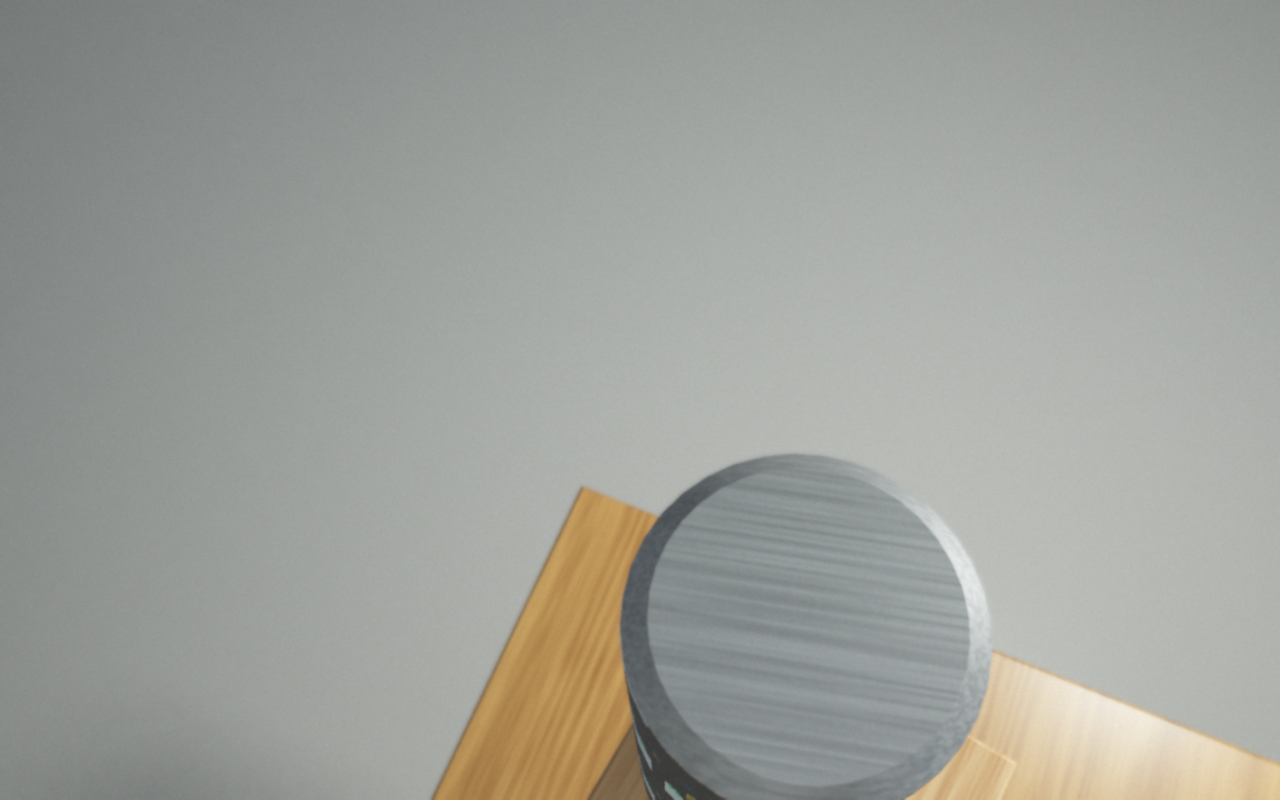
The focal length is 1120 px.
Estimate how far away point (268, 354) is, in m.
1.34
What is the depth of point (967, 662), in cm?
15.4
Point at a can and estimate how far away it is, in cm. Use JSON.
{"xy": [801, 637], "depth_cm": 15.6}
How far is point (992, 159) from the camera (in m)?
1.43
